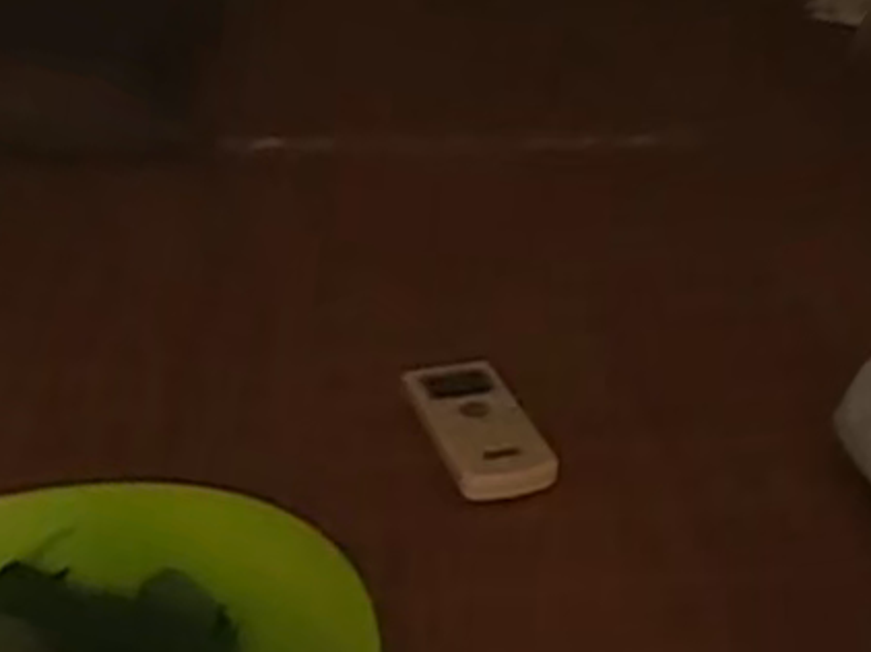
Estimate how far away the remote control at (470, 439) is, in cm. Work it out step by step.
Edge pixels: (446, 364), (520, 498)
Real size across the view ≈ 8.9 cm
Size in pixels = sqrt((520 - 446)^2 + (498 - 364)^2) = 153 px
Focal length ≈ 1320 px
Distance from the camera = focal length * real size / size in pixels = 1320 * 8.9 / 153 = 76.8 cm
